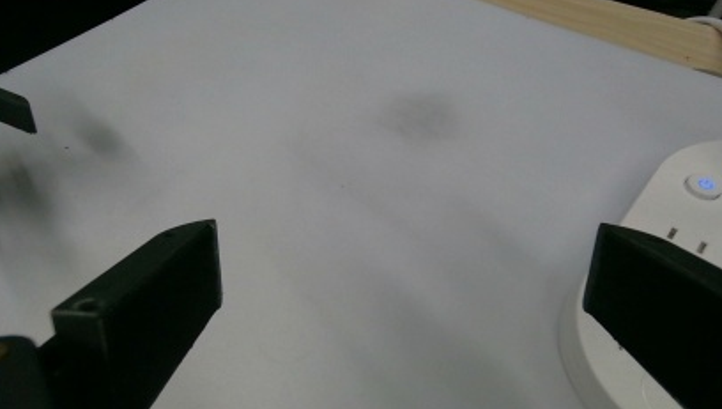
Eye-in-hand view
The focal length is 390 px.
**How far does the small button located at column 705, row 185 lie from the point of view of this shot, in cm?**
roughly 20.6 cm

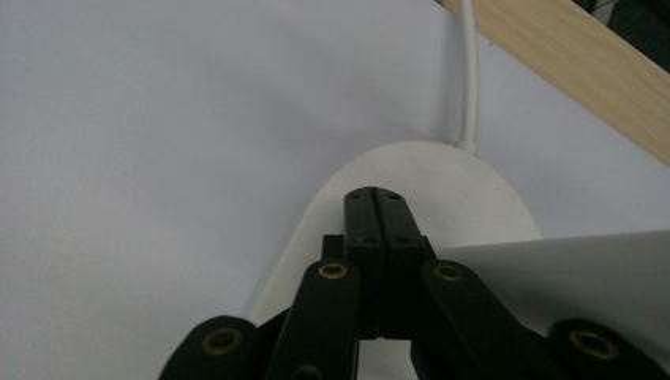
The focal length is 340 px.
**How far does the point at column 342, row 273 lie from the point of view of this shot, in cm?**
roughly 6.9 cm

